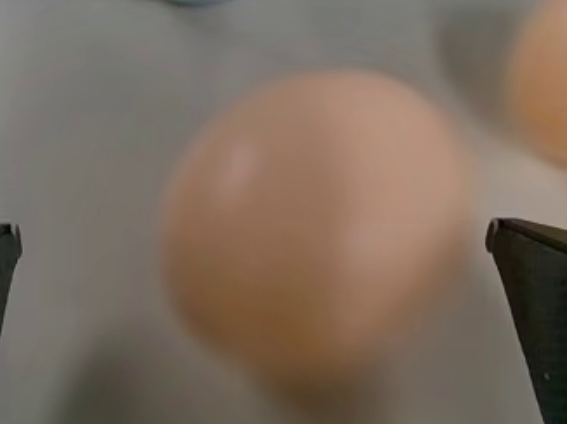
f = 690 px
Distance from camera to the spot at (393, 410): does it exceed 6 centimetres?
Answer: yes
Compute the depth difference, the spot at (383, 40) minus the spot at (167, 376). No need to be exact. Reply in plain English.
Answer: The depth of the spot at (383, 40) exceeds that of the spot at (167, 376) by 6 centimetres.
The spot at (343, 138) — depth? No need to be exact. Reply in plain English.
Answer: Seen from the camera, the spot at (343, 138) lies at a depth of 10 centimetres.
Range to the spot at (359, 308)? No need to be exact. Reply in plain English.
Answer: The z-distance from the camera to the spot at (359, 308) is 10 centimetres.
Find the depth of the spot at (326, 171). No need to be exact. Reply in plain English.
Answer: Seen from the camera, the spot at (326, 171) lies at a depth of 10 centimetres.
